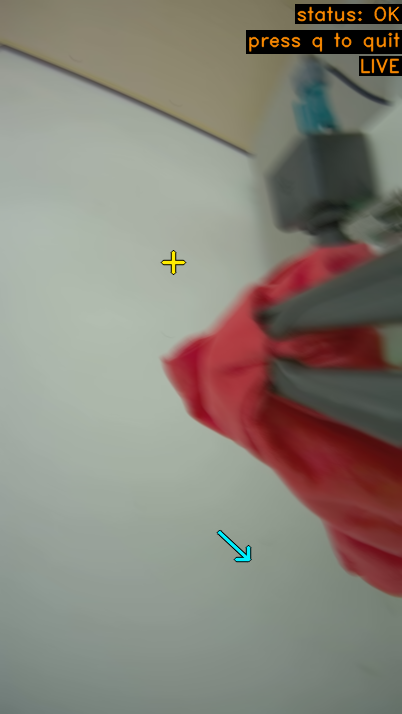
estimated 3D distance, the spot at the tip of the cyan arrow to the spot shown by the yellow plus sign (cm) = 73.1
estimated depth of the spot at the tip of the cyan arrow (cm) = 46.1
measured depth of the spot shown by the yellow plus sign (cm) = 79.4
